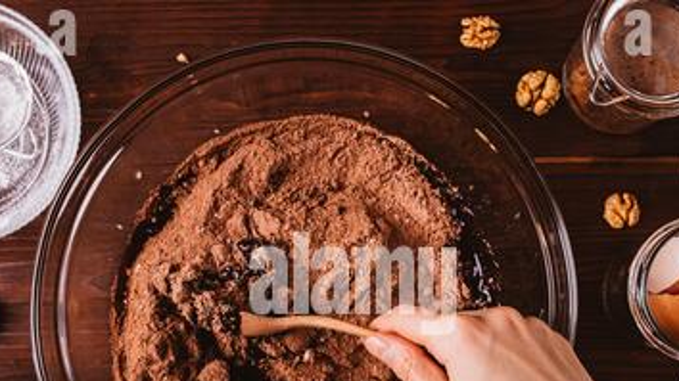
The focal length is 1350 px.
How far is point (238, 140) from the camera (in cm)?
76.1
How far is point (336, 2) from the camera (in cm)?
78.0
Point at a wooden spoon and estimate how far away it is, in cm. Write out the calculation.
Pixel: (296, 324)
Edges: (242, 324), (374, 332)
Apparent size = √((374 - 242)² + (332 - 324)²) = 132 px
Actual size ≈ 7.1 cm
Distance from the camera = focal length · actual size / apparent size = 1350 · 7.1 / 132 = 72.6 cm
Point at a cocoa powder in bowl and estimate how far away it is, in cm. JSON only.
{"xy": [288, 380], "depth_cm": 74.0}
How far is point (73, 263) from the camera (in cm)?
75.4
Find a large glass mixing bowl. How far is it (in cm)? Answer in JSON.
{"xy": [152, 163], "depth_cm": 76.0}
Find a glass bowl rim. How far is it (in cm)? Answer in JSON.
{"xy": [66, 198], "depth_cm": 74.8}
